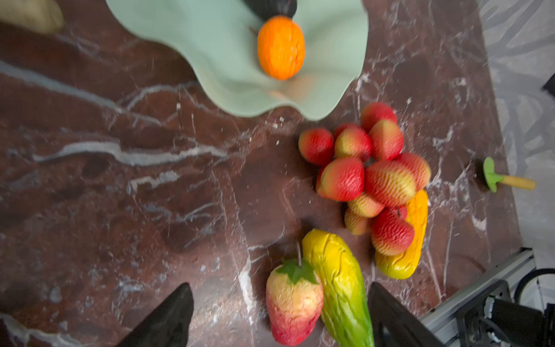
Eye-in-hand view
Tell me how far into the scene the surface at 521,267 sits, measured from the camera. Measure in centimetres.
Roughly 47 cm.

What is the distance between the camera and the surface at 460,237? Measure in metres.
0.38 m from the camera.

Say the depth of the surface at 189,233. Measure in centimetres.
Maybe 18 cm.

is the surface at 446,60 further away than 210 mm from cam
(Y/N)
Y

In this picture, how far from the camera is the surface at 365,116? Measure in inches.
Looks like 9 in.

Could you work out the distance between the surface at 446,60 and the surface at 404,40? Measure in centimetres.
That's roughly 15 cm.

